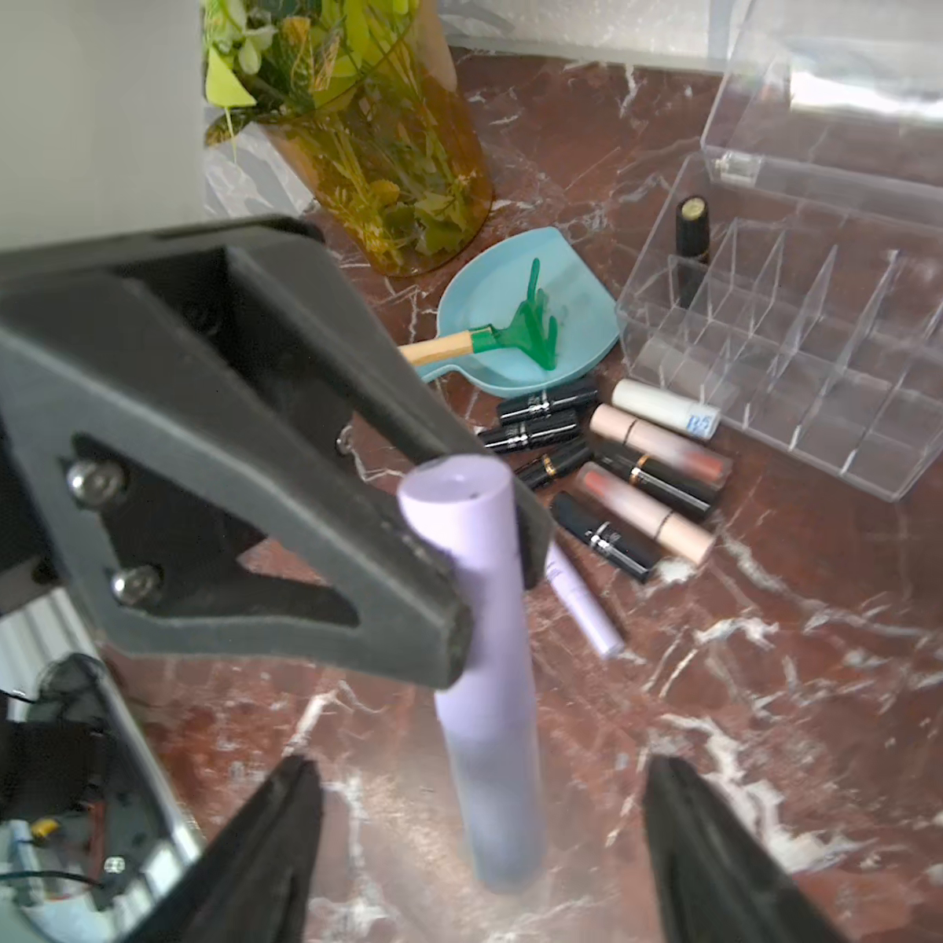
The arm's lateral step to align the jaws with the lilac lipstick at column 497, row 816 is 0.3 centimeters right.
Straight-line range from the fingertips to the blue dustpan at column 478, row 301: 41.4 centimeters.
